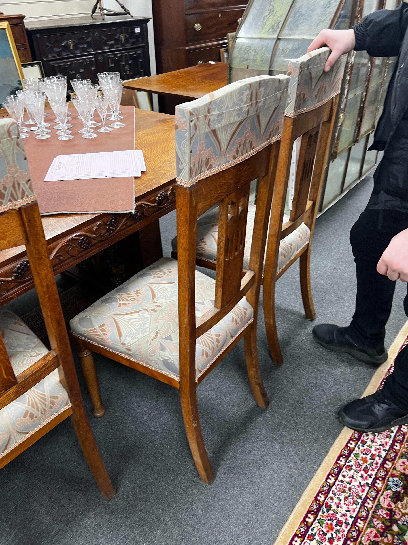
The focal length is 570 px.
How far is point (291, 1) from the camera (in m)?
2.36
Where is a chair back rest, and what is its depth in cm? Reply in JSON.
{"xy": [224, 179], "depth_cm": 134.4}
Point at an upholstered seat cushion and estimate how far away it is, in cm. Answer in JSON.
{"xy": [158, 319], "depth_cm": 162.9}
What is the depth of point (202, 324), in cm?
150.5
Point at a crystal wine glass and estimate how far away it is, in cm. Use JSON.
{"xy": [38, 113], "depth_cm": 192.0}
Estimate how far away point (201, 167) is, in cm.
126.7
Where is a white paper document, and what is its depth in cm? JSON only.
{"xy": [96, 165], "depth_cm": 171.7}
